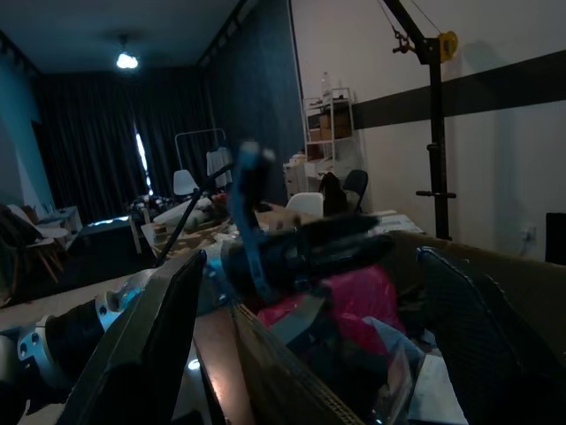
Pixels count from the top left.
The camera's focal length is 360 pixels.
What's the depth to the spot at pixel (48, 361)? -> 10.7 inches
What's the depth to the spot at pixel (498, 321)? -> 2.9 inches
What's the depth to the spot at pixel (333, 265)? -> 10.8 inches
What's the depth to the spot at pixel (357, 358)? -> 13.8 inches
